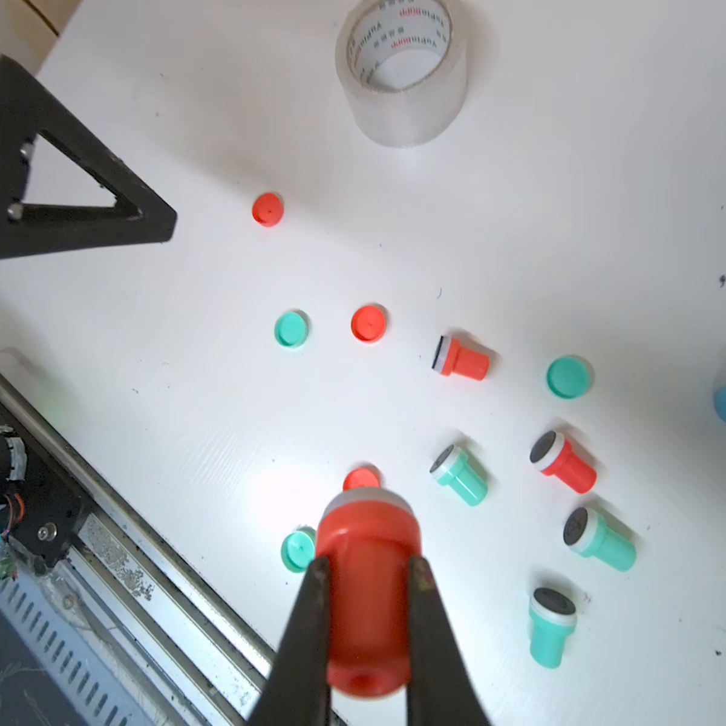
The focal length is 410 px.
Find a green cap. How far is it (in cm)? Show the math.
Pixel: (570, 374)
Edges: (547, 377), (591, 377)
Size in pixels = 591 − 547 = 44 px
Physical size ≈ 2.8 cm
Distance = focal length × physical size / size in pixels = 410 × 2.8 / 44 = 26.1 cm
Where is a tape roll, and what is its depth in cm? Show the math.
Pixel: (400, 54)
Edges: (337, 73), (466, 73)
Size in pixels = 466 − 337 = 129 px
Physical size ≈ 9.8 cm
Distance = focal length × physical size / size in pixels = 410 × 9.8 / 129 = 31.1 cm
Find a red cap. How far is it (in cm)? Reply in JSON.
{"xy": [267, 207], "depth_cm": 35.6}
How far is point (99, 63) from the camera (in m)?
0.44
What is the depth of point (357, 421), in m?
0.31
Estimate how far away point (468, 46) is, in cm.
33.8
